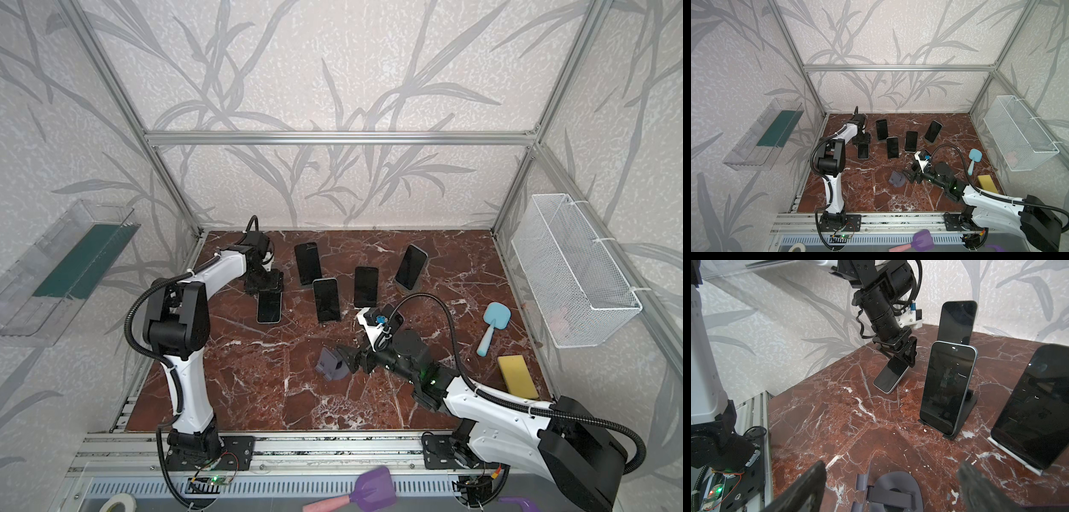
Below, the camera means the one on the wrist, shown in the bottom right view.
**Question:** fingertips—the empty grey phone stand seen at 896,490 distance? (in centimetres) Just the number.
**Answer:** 17.3

